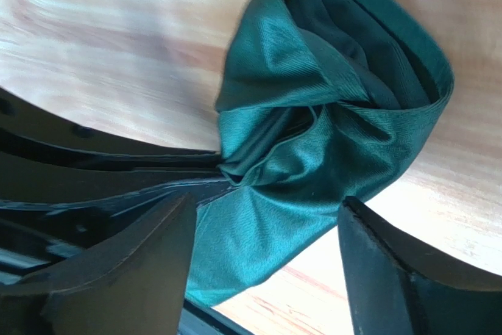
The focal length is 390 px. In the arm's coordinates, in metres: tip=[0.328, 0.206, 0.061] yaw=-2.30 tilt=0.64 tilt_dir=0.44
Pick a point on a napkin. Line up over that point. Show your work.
Napkin: pixel (321, 121)
Where the gripper would land: (303, 162)
Offset right in the picture ≈ 0.007 m
Offset up in the picture ≈ 0.022 m
Picture right, in the arm's axes = (cos(yaw), sin(yaw)) = (cos(-2.30), sin(-2.30)) = (-0.666, -0.746)
Picture up, in the arm's axes = (-sin(yaw), cos(yaw)) = (0.746, -0.666)
Move = offset right · picture right + offset up · picture up = 0.007 · (-0.666, -0.746) + 0.022 · (0.746, -0.666) = (0.012, -0.020) m
Goal = tip + move = (0.328, 0.206) + (0.012, -0.020) = (0.340, 0.186) m
Distance to move = √(0.012² + (-0.020)²) = 0.023 m
Lined up already (within 0.02 m)? 0.023 ≥ 0.02, so no
